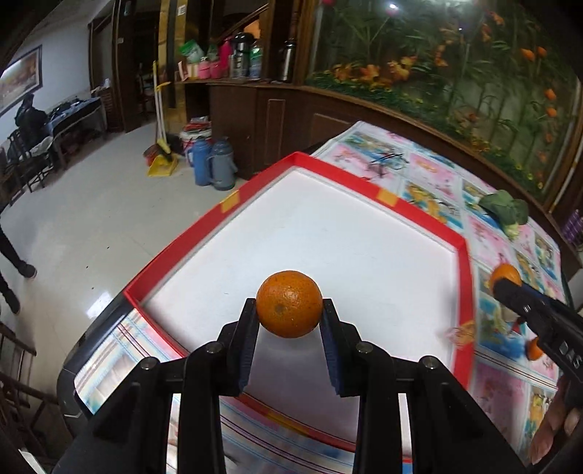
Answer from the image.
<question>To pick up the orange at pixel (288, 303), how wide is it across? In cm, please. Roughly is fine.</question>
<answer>Somewhere near 3cm.</answer>
